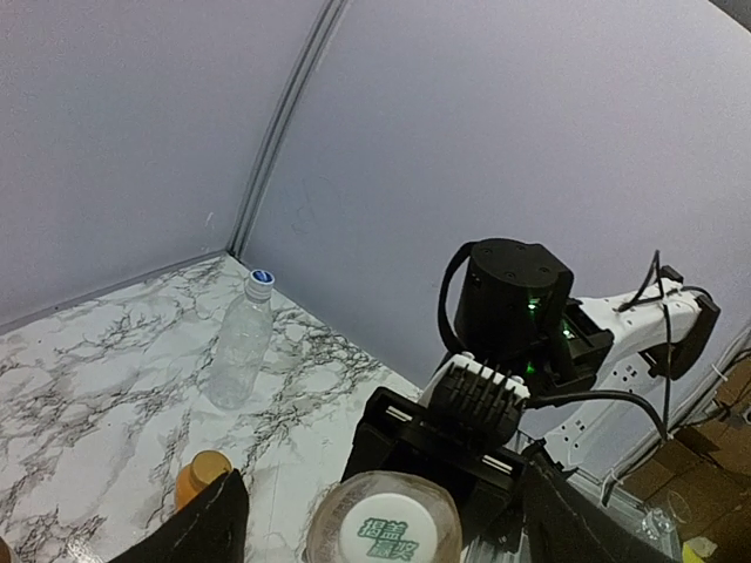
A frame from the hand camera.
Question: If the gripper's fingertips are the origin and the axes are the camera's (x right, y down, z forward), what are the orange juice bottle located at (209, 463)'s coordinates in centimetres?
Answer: (-16.0, 10.7, 22.4)

